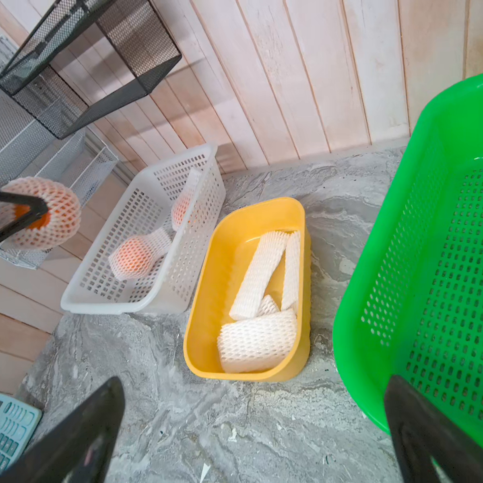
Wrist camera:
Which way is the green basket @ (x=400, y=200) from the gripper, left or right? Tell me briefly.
Easy: right.
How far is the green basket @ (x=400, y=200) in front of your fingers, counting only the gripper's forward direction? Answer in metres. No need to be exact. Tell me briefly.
Approximately 0.21 m.
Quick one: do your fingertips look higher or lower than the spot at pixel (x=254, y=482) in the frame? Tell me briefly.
The fingertips are higher in the frame.
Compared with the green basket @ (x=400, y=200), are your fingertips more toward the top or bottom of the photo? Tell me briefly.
The fingertips are nearer the bottom of the photo than the green basket @ (x=400, y=200).
